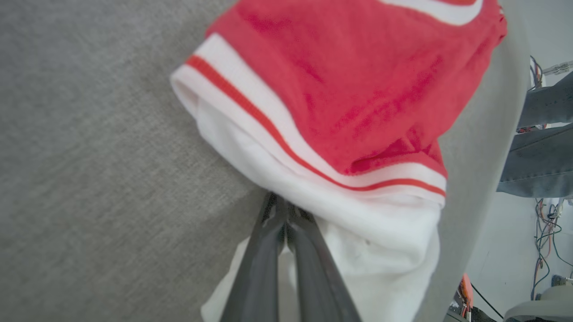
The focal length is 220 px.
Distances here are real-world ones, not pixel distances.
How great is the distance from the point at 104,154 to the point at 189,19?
0.065 metres

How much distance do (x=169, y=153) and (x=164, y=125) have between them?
11mm

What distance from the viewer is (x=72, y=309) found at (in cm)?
7.1

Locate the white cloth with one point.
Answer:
(358,232)

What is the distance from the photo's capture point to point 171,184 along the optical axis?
0.087 meters

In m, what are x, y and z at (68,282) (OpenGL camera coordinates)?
(-0.075, -0.044, -0.072)

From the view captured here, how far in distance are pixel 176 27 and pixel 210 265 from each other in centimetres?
10.1

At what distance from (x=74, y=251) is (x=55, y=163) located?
1.23 inches

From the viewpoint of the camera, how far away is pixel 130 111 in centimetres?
8.3

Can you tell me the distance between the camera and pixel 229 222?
0.094m

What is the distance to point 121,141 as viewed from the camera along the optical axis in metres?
0.081

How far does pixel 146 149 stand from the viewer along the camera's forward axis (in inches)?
3.31

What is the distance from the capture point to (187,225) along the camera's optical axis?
0.088 metres

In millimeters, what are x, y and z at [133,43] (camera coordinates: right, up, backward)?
(-60, 44, -85)

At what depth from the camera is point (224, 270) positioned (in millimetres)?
93
